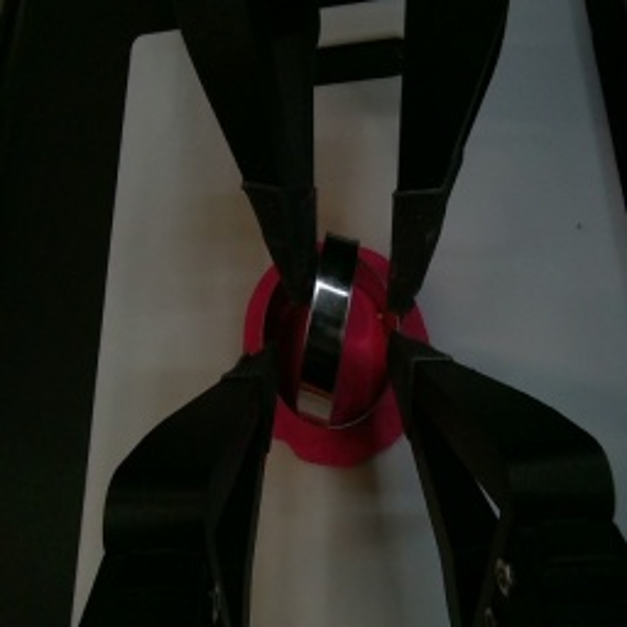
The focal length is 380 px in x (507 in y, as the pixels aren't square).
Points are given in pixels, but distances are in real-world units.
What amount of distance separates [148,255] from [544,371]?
0.206 metres

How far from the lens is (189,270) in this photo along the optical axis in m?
0.206

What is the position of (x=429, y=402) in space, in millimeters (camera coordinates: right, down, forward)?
(33, 19, 108)

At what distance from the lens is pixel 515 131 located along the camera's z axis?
0.200m

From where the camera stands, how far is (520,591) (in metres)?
0.070

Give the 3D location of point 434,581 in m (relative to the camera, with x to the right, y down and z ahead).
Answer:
(0.053, 0.087, 0.164)

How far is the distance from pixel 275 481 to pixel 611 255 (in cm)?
17.9

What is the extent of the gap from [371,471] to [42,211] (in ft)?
0.712

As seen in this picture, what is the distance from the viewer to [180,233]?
21.1 centimetres

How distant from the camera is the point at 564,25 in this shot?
8.20 inches

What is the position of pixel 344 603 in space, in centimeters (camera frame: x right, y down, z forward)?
(1.4, 9.5, 16.7)

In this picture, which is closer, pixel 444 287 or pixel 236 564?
pixel 236 564

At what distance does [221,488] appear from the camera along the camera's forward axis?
0.079m

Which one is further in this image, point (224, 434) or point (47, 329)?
point (47, 329)

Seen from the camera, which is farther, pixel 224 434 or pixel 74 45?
pixel 74 45

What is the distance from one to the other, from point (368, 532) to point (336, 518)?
0.049 feet

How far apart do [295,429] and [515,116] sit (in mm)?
167

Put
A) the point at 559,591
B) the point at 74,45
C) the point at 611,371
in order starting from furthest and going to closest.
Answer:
the point at 74,45 → the point at 611,371 → the point at 559,591

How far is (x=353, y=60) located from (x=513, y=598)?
21.1 centimetres

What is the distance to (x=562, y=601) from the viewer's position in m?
0.063

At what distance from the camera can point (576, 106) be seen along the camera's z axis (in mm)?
198

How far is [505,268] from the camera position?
0.611ft

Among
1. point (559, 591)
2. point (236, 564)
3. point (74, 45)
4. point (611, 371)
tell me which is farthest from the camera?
point (74, 45)
